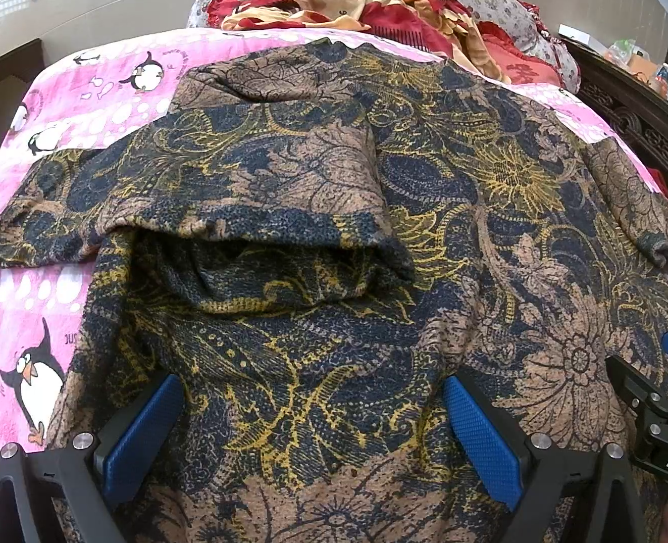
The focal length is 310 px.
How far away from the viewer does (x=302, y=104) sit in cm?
18.1

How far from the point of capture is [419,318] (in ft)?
0.381

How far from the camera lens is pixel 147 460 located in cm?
6.5

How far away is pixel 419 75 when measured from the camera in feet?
0.755

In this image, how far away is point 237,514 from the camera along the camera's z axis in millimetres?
70

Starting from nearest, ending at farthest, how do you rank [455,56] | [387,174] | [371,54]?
[387,174] < [371,54] < [455,56]

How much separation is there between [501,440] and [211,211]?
4.65 inches

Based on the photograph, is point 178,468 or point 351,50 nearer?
point 178,468

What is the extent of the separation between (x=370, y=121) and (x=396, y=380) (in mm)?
173

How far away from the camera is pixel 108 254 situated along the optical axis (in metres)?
0.089

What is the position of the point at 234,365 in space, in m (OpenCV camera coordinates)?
(-0.035, 0.033, 0.100)

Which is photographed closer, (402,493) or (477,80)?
(402,493)

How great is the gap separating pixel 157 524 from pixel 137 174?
15.6 cm

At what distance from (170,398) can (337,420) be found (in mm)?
56

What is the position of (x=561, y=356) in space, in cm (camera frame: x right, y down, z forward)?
(10.8, 3.8, 11.3)

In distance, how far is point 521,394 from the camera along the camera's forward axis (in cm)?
10.0

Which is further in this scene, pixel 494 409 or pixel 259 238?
pixel 259 238

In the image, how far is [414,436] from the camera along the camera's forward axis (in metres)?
0.089

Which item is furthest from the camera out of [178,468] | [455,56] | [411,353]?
[455,56]

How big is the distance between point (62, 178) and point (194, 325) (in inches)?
6.63

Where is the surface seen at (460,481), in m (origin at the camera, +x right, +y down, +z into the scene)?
(0.043, 0.067, 0.078)

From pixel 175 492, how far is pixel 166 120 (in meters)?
0.209

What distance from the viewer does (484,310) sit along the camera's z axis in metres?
0.127
